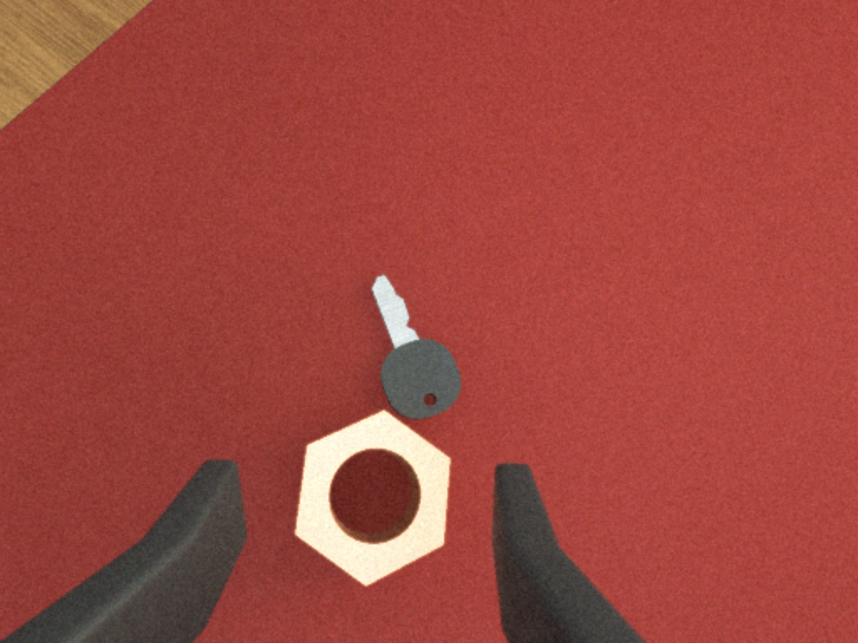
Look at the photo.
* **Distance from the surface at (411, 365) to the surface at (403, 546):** 5.4 cm
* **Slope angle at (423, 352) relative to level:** 0°
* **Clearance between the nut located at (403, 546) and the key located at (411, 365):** 0.4 cm
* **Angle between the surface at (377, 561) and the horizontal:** 0°
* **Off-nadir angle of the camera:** 16°
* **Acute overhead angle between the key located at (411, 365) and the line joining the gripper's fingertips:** 67°
